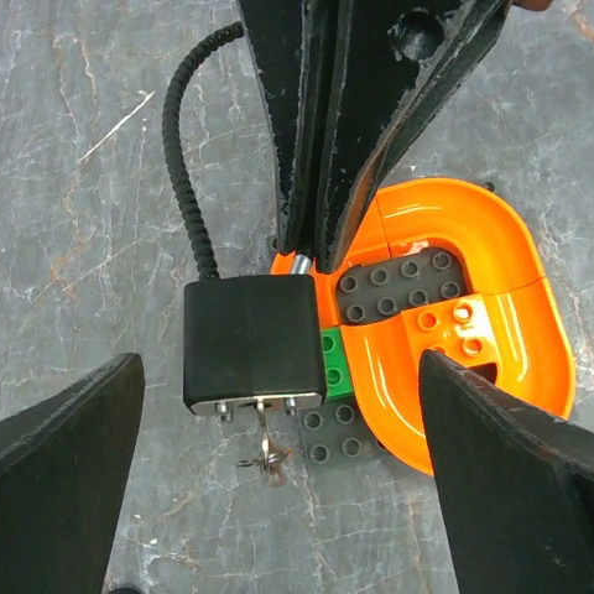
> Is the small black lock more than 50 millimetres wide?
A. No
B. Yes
A
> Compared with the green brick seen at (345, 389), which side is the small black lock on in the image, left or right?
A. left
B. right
A
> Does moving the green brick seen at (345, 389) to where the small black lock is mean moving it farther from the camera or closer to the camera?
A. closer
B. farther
A
